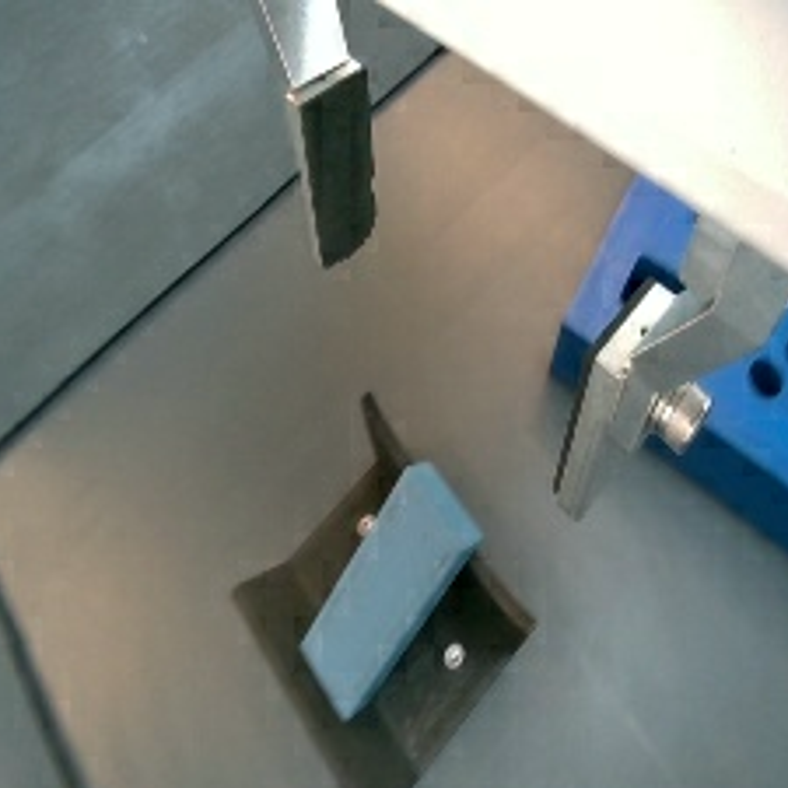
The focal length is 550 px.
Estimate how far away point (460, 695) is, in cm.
30.2
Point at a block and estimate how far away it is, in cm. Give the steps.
Pixel: (422, 534)
Endpoints: (349, 566), (424, 617)
Apparent span = sqrt((424 - 349)**2 + (617 - 566)**2) = 91 px
Actual span ~ 4.4 cm
Distance = focal length * actual span / apparent span = 550 * 4.4 / 91 = 26.6 cm
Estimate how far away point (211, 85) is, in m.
0.376
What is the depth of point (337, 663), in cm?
28.1
